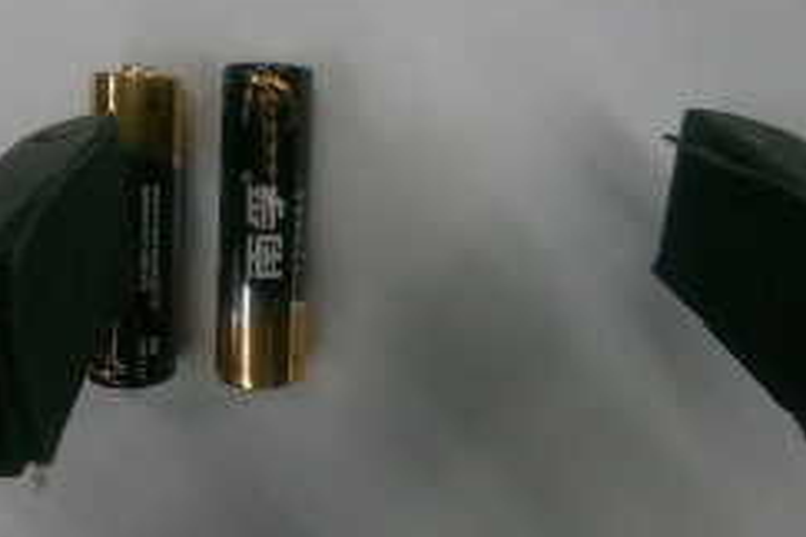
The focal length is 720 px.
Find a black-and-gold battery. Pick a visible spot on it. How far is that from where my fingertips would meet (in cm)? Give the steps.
Where the fingertips would meet: pixel (400, 210), depth ≈ 11.2 cm
Black-and-gold battery: pixel (137, 94), depth ≈ 11.0 cm
Forward = object depth − fingertip depth = 11.0 − 11.2 = -0.2 cm
Right of the fingertips ≈ -4.0 cm
Down from the fingertips ≈ -1.8 cm
Straight-line distance = √(forward² + right² + down²) = √((-0.2)² + (-4.0)² + (-1.8)²) = 4.4 cm
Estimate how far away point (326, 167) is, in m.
0.119
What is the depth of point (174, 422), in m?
0.124
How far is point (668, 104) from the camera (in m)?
0.112
